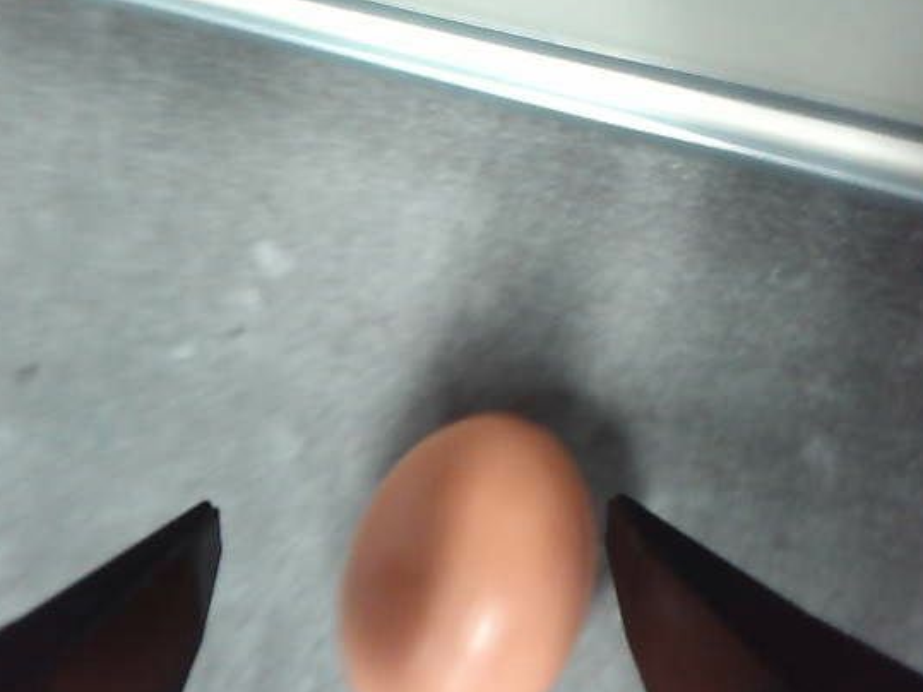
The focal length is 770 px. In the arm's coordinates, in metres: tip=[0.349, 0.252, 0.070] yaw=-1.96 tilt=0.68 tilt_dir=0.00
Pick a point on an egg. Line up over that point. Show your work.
Egg: at (471, 578)
Spot straight below the gripper: (429, 524)
Offset right in the image ≈ 0.007 m
Offset up in the image ≈ -0.008 m
Image right, in the arm's axes = (cos(yaw), sin(yaw)) = (cos(-1.96), sin(-1.96)) = (-0.379, -0.925)
Image up, in the arm's axes = (-sin(yaw), cos(yaw)) = (0.925, -0.379)
Move = offset right · image right + offset up · image up = 0.007 · (-0.379, -0.925) + (-0.008) · (0.925, -0.379) = (-0.010, -0.003) m
Goal = tip + move = (0.349, 0.252) + (-0.010, -0.003) = (0.339, 0.249) m
Distance to move = √((-0.010)² + (-0.003)²) = 0.010 m
Lined up to begin with (within 0.02 m)? 0.010 < 0.02, so yes
